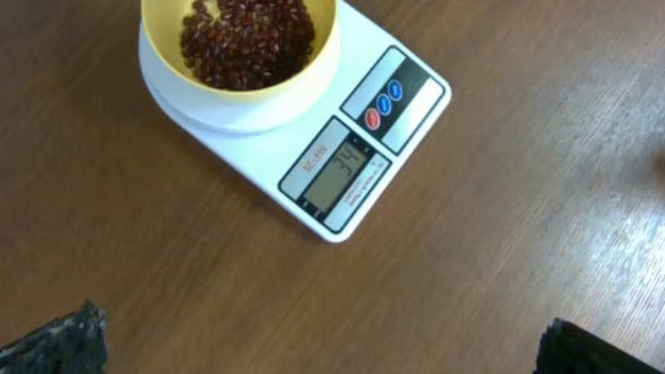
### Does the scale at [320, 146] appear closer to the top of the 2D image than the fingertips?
Yes

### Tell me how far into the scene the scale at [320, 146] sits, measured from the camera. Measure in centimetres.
Approx. 33.7 cm

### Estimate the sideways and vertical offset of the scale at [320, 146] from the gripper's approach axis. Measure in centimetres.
0.6 cm left; 5.7 cm down

